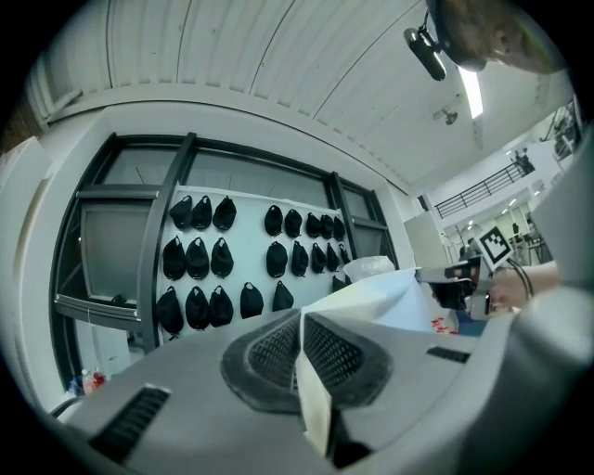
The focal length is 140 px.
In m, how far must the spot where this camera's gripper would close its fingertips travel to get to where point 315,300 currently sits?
1.092

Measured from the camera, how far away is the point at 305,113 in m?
1.221

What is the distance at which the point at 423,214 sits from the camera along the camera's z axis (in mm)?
1521

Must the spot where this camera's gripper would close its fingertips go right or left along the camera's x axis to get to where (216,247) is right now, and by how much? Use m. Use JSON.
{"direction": "left", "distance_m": 0.550}

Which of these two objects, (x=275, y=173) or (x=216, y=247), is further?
(x=275, y=173)

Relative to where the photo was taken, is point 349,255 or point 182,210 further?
point 349,255

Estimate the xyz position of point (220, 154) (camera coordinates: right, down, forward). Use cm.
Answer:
(-82.5, -83.8, 117.8)

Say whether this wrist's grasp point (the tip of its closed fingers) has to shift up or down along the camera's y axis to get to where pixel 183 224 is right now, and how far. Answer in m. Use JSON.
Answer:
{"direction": "up", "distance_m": 0.136}

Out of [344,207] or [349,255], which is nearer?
[349,255]

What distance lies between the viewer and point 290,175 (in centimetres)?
156.9

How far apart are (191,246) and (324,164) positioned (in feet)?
5.349

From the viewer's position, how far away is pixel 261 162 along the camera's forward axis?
139.0 cm

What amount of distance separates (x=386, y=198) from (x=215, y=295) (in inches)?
98.47

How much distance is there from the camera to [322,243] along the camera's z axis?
1.326m

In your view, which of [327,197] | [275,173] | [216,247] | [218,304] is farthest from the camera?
[327,197]

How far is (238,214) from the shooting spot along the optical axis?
3.373 feet

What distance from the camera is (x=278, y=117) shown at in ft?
3.597

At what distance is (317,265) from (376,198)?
1.766 meters

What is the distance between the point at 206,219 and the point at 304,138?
1.195 meters

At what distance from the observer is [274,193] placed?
4.481 feet

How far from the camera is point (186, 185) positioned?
3.107ft

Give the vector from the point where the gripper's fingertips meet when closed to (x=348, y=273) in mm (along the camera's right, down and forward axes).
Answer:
(297, 185, 751)

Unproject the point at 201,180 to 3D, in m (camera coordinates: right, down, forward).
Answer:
(-0.886, -0.501, 1.033)

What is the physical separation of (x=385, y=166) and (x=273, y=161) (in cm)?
194.1

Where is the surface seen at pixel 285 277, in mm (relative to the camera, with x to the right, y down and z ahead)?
(-123, 319, 1039)

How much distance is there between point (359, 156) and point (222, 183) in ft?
5.681

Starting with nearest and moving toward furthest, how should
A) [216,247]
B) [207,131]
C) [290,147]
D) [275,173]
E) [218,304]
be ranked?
[218,304] → [216,247] → [207,131] → [290,147] → [275,173]
